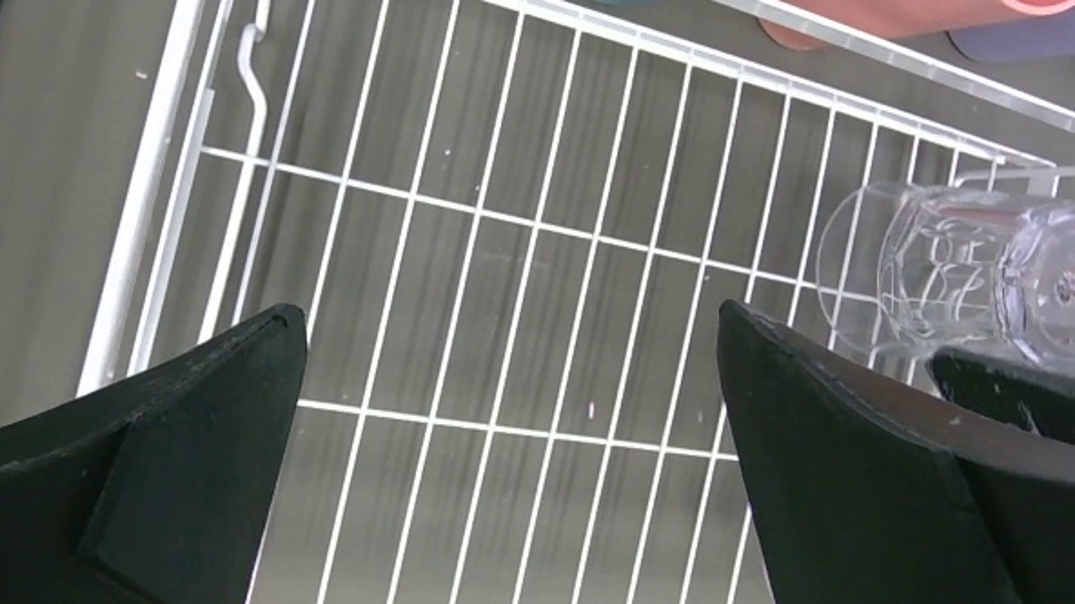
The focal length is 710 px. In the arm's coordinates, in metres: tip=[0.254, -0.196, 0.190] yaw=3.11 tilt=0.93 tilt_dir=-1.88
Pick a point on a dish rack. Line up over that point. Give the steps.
Dish rack: pixel (512, 477)
Where the gripper would land: (381, 277)
Error right in the picture ≈ 0.061 m
Error up in the picture ≈ -0.096 m
Picture right, in the arm's axes = (cos(yaw), sin(yaw)) = (cos(3.11), sin(3.11)) = (-1.000, 0.032)
Picture up, in the arm's axes = (-sin(yaw), cos(yaw)) = (-0.032, -1.000)
Move = error right × picture right + error up × picture up = 0.061 × (-1.000, 0.032) + (-0.096) × (-0.032, -1.000) = (-0.058, 0.098) m
New position = tip + move = (0.254, -0.196) + (-0.058, 0.098) = (0.196, -0.098) m
Length of the move = √((-0.058)² + 0.098²) = 0.114 m
Lined up before the move (within 0.02 m)? 0.114 ≥ 0.02, so no
